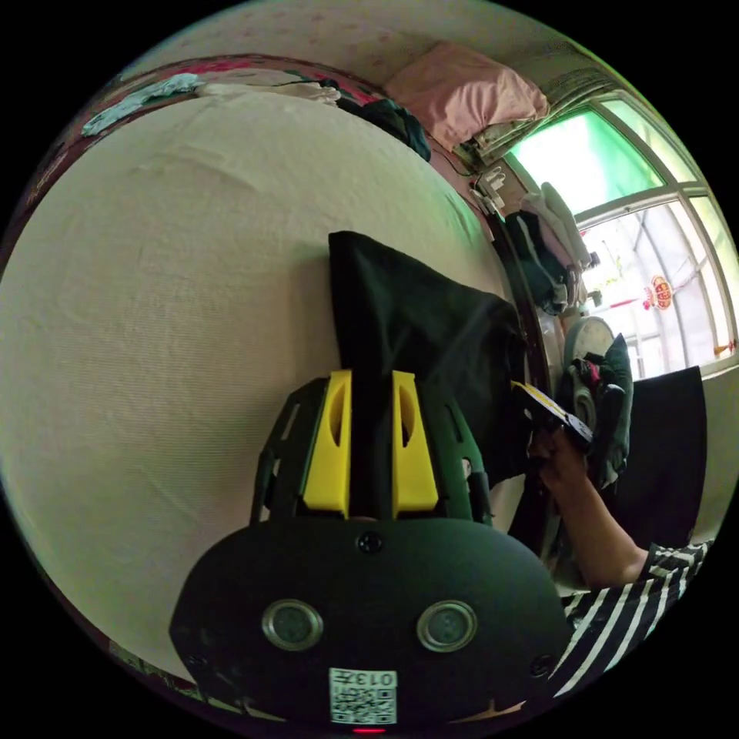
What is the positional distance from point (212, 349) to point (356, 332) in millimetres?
102

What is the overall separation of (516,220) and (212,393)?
718mm

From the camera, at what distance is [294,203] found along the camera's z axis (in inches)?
6.49

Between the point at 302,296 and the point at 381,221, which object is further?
the point at 381,221

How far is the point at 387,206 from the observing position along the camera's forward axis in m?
0.244

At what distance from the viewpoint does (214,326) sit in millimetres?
116

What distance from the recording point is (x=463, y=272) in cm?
31.9

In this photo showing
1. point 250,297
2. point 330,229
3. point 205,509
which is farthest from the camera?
point 330,229

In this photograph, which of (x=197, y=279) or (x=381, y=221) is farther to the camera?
(x=381, y=221)

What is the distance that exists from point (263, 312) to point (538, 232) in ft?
2.092

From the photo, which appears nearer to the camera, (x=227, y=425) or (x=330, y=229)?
(x=227, y=425)

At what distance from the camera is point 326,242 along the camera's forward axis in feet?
0.577

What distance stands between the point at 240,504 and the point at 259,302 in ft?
0.448

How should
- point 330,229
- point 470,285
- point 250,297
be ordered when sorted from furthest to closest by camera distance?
point 470,285 → point 330,229 → point 250,297

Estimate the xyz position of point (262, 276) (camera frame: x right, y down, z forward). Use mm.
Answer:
(-81, -72, 139)

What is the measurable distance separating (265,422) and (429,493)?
0.356 ft

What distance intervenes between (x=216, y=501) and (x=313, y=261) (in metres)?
0.193

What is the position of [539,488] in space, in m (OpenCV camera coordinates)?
(0.403, 0.274, 0.382)

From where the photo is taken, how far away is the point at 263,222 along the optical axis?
0.471 feet

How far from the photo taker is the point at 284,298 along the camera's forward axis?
14.6cm

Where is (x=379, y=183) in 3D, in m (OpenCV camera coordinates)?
(0.012, -0.286, 0.248)

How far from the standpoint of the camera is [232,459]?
11.1 centimetres

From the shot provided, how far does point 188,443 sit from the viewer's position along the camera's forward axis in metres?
0.097
